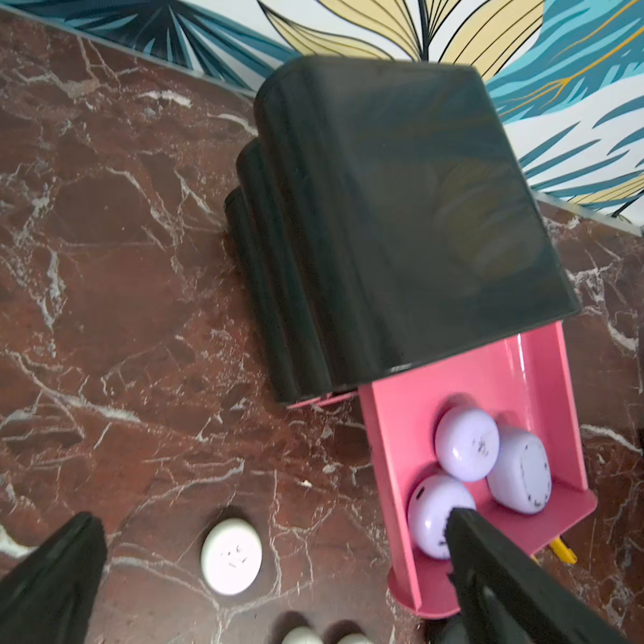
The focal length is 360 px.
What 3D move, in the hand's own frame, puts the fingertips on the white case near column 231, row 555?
left 34 millimetres / down 197 millimetres / forward 115 millimetres
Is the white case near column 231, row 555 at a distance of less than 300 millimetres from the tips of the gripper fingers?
yes
